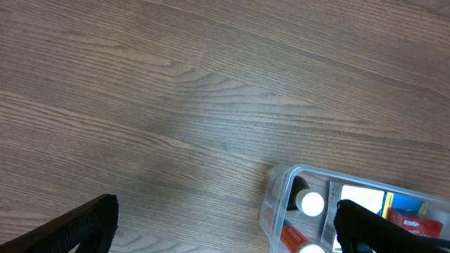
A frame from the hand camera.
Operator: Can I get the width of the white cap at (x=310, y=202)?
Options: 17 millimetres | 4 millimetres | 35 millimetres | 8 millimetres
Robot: 35 millimetres
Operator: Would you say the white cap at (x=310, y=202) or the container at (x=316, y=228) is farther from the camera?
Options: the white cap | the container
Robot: the container
